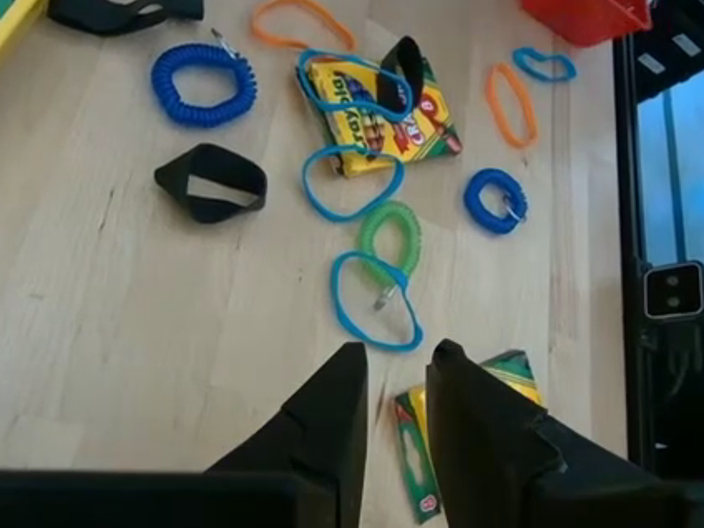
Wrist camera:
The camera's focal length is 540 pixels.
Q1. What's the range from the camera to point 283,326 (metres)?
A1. 0.274 metres.

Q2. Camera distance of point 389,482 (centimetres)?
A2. 28.3 centimetres.

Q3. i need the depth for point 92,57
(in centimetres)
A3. 25.6 centimetres.

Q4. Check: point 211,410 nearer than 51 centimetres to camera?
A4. Yes.

